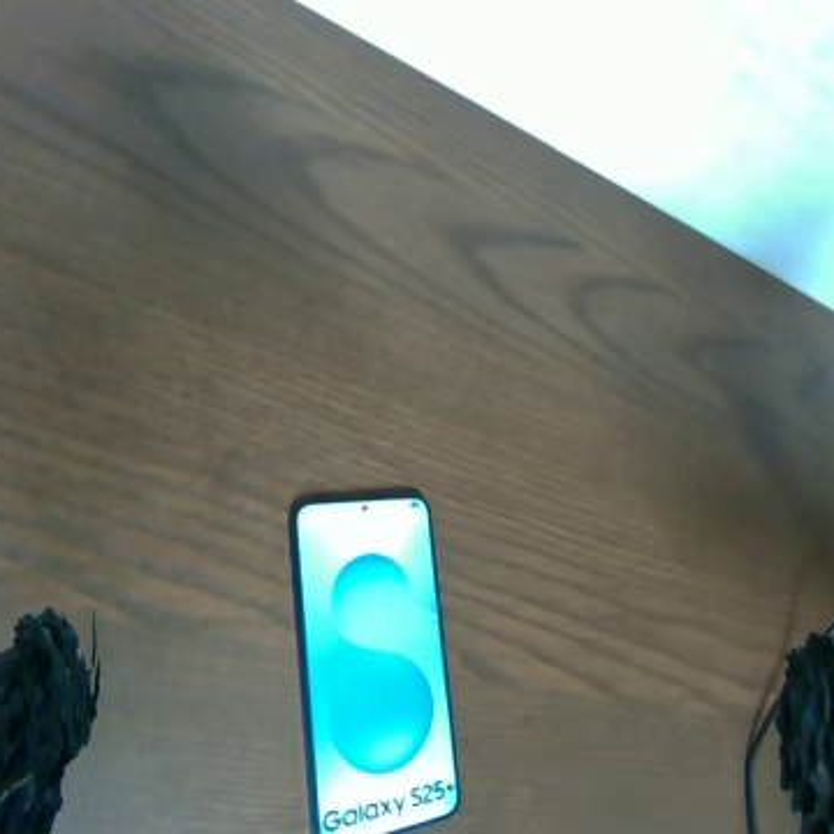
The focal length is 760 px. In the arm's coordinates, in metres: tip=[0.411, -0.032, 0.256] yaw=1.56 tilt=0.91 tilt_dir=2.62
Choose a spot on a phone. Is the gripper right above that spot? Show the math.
Phone: pixel (371, 645)
Spot straight below the gripper: (95, 657)
Offset right in the image: about 0.123 m
Offset up in the image: about 0.006 m
Image right, in the arm's axes = (cos(yaw), sin(yaw)) = (cos(1.56), sin(1.56)) = (0.011, 1.000)
Image up, in the arm's axes = (-sin(yaw), cos(yaw)) = (-1.000, 0.011)
Move = offset right * image right + offset up * image up = 0.123 * (0.011, 1.000) + 0.006 * (-1.000, 0.011) = (-0.005, 0.123) m
Target = tip + move = (0.411, -0.032) + (-0.005, 0.123) = (0.406, 0.091) m
Distance to move = sqrt((-0.005)^2 + 0.123^2) = 0.123 m
Lined up (within 0.02 m)? 0.123 >= 0.02, so no
